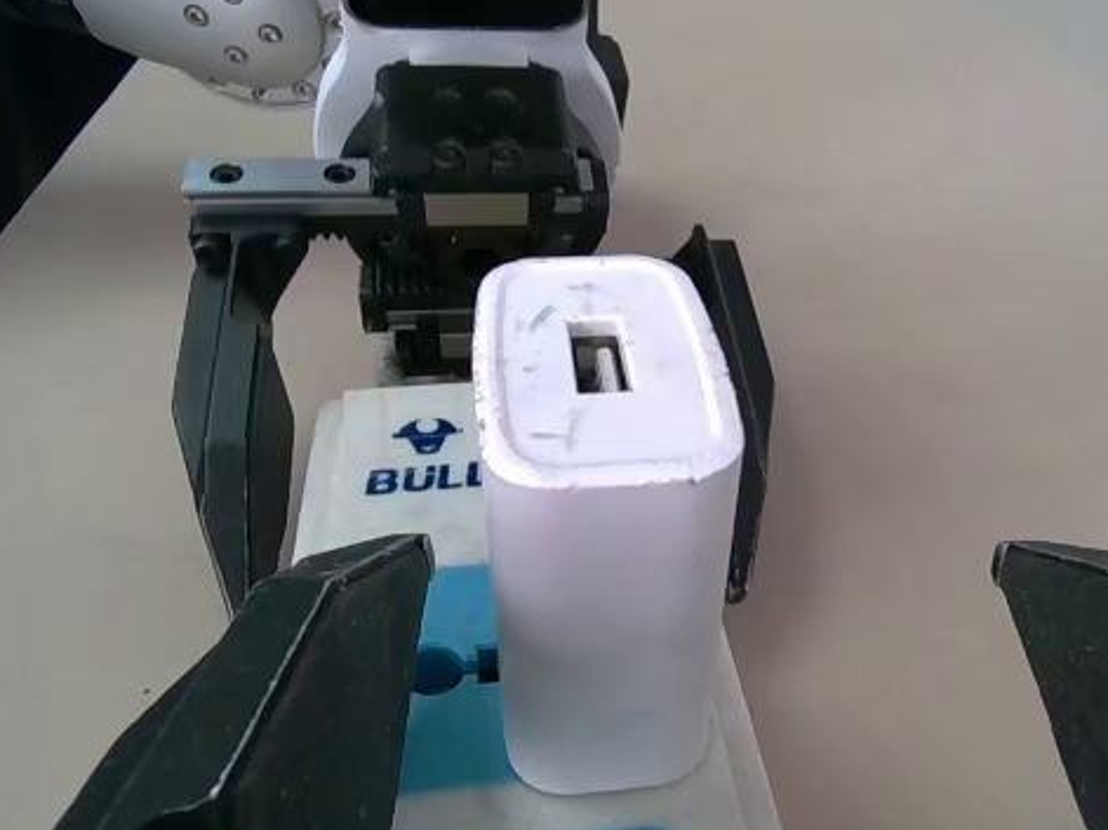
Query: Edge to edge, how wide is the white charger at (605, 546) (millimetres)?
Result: 24
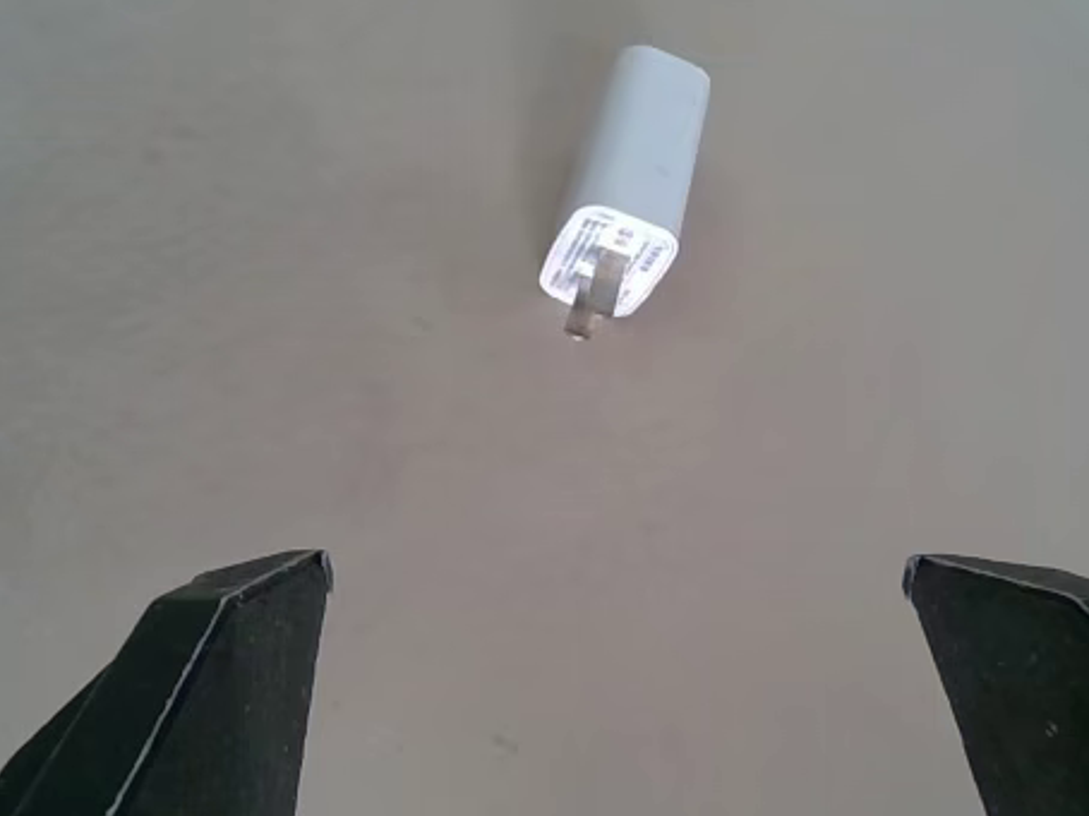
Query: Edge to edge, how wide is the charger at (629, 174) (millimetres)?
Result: 24
